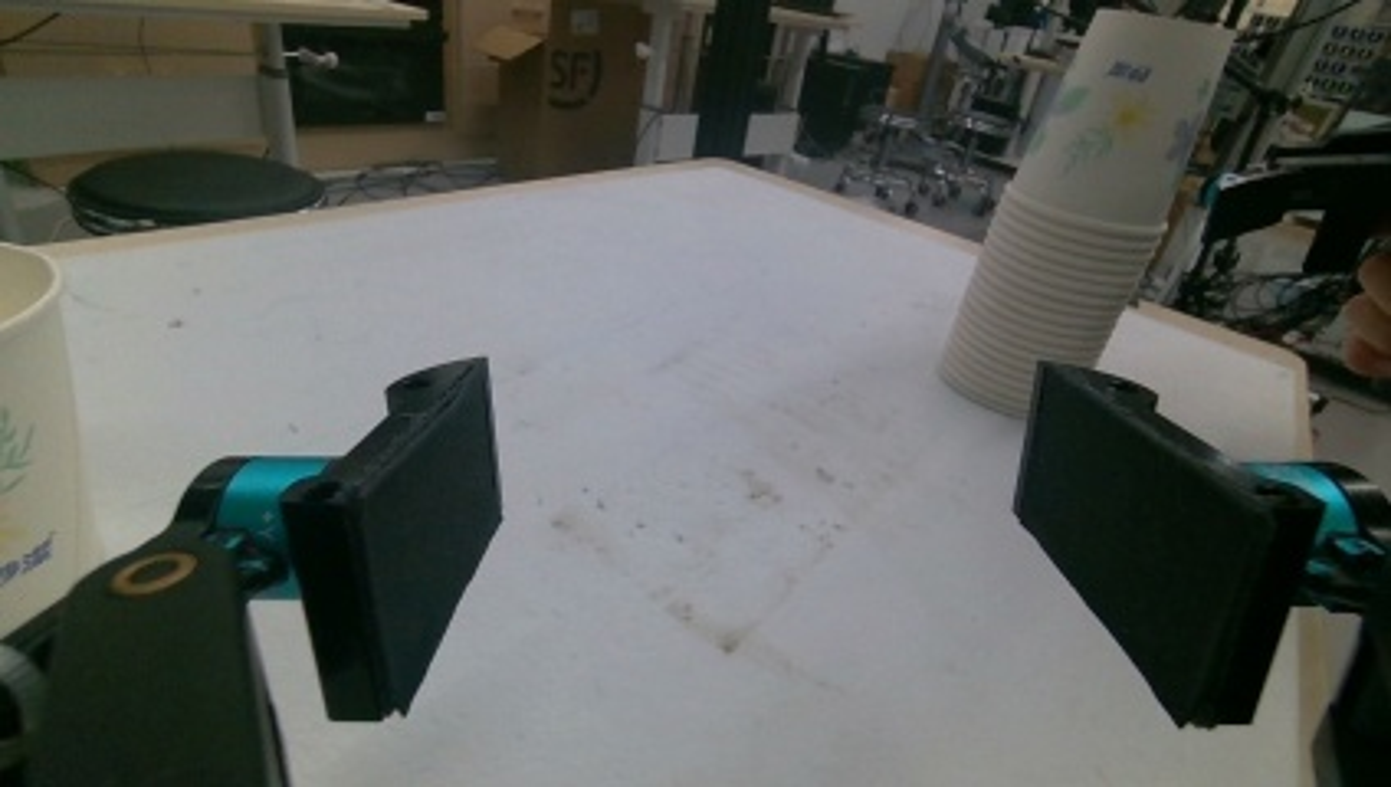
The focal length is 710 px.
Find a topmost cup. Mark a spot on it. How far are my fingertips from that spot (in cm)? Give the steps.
Where the fingertips would meet: at (761, 432), depth: about 11.2 cm
Topmost cup: at (1107, 152), depth: about 29.3 cm
Forward = object depth - fingertip depth = 29.3 - 11.2 = 18.1 cm
Right of the fingertips: about 16.1 cm
Down from the fingertips: about -10.5 cm
Straight-line distance = sqrt(forward^2 + right^2 + down^2) = sqrt(18.1^2 + 16.1^2 + (-10.5)^2) = 26.4 cm
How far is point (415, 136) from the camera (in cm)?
253.7
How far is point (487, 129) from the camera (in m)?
2.72
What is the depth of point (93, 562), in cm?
18.9
